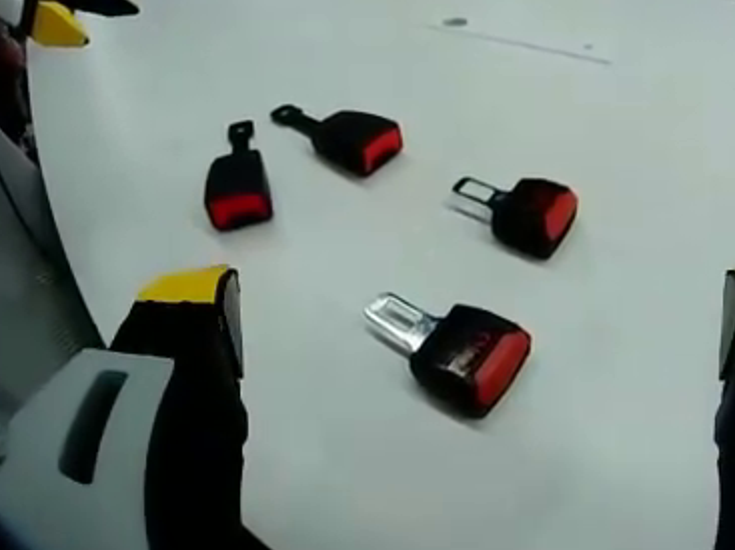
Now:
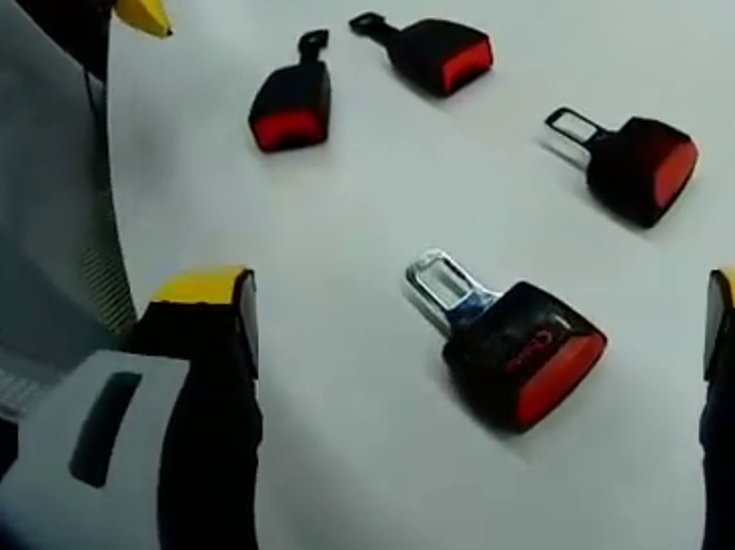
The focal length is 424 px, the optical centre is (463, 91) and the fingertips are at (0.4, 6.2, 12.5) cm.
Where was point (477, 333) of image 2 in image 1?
[431, 345]
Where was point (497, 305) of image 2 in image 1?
[442, 323]
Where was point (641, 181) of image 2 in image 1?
[535, 225]
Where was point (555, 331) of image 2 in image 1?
[492, 333]
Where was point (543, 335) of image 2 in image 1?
[484, 337]
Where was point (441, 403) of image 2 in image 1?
[409, 404]
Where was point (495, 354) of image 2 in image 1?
[450, 358]
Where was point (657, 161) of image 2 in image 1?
[546, 209]
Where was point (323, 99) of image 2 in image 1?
[265, 182]
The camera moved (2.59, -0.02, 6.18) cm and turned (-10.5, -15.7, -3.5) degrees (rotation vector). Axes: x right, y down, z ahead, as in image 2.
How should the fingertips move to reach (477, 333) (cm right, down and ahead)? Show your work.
Same point in image 1: (431, 345)
Lens distortion: too large to triangulate
Depth by eye ~ 14.0 cm
Right of the camera ~ 0.5 cm
Down from the camera ~ 9.0 cm
From the fingertips = (right, down, depth) - fingertips = (0.5, 9.0, 14.0) - (0.4, 6.2, 12.5) = (0.1, 2.8, 1.5) cm
Is that point where the fingertips would close? no
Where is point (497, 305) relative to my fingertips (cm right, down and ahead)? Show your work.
Same point in image 1: (442, 323)
Lens distortion: too large to triangulate
Depth by eye ~ 14.9 cm
Right of the camera ~ 1.3 cm
Down from the camera ~ 8.3 cm
From the fingertips = (right, down, depth) - fingertips = (1.3, 8.3, 14.9) - (0.4, 6.2, 12.5) = (0.9, 2.1, 2.4) cm
Is that point where the fingertips would close? no
